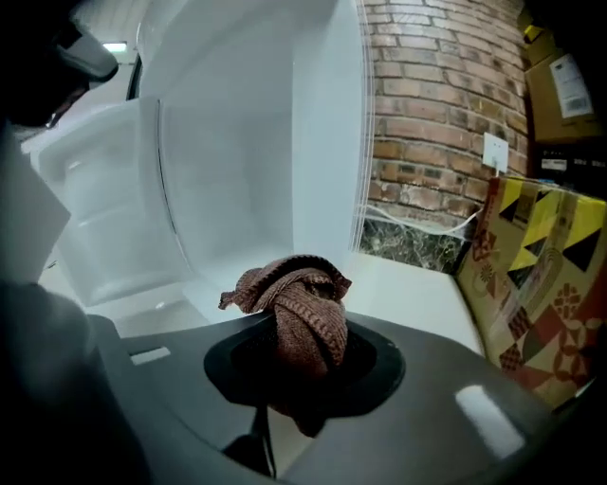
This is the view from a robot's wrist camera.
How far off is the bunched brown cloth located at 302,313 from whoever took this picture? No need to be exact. Estimated at 0.08 metres.
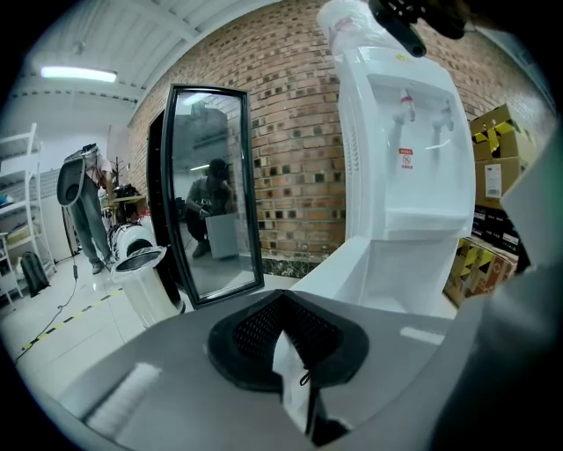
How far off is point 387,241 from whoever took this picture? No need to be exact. Estimated at 0.23 metres.
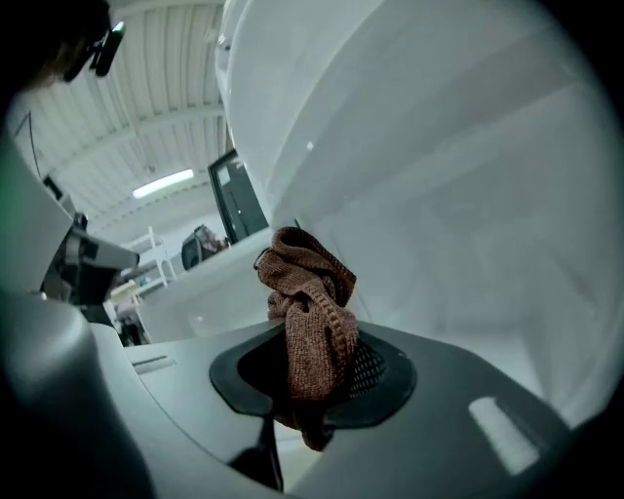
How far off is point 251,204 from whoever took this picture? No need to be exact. Estimated at 0.71 metres.
